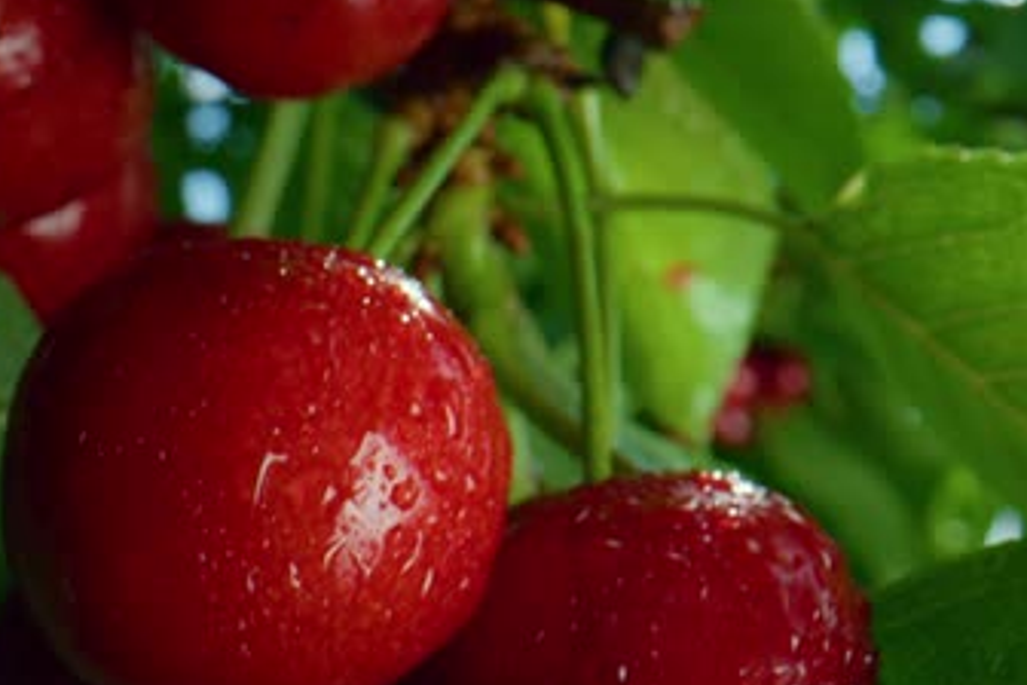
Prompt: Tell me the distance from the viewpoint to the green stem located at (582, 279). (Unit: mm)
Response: 181 millimetres.

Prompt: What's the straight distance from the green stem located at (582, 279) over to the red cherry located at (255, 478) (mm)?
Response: 37 millimetres.

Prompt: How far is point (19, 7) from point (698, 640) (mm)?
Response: 53 millimetres.

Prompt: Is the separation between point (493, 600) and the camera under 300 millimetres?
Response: Yes.

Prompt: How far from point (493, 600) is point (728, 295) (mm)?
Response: 85 millimetres.

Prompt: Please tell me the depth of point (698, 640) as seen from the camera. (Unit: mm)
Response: 154 millimetres.

